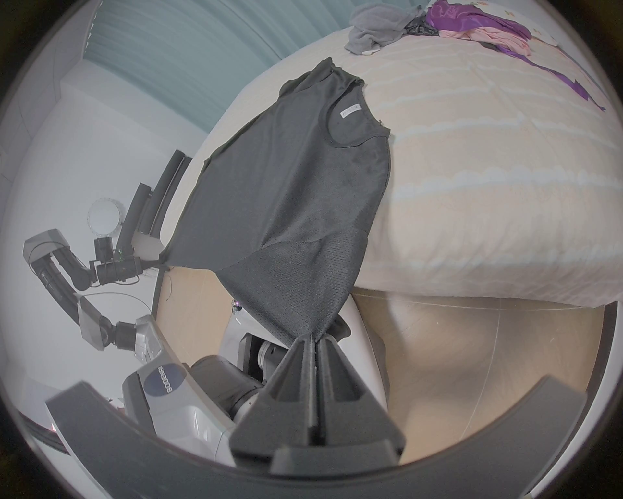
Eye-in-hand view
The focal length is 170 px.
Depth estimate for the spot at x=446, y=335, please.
Approx. 35.5 cm.

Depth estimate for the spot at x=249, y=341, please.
Approx. 43.7 cm.

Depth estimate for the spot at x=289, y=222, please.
Approx. 19.9 cm.

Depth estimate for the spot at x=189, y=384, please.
Approx. 16.8 cm.

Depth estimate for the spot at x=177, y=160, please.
Approx. 172.1 cm.

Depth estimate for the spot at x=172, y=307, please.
Approx. 145.7 cm.

